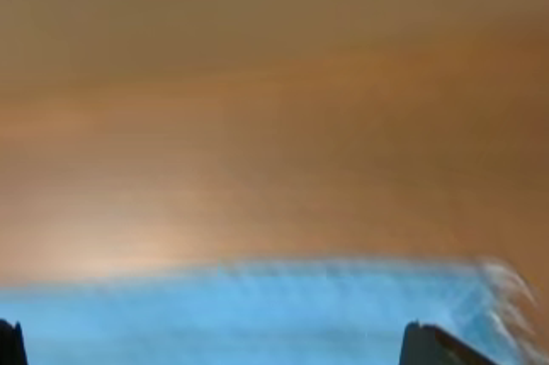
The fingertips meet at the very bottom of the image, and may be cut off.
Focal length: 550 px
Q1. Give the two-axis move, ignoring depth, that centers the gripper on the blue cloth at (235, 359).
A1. right by 0.015 m, then down by 0.228 m

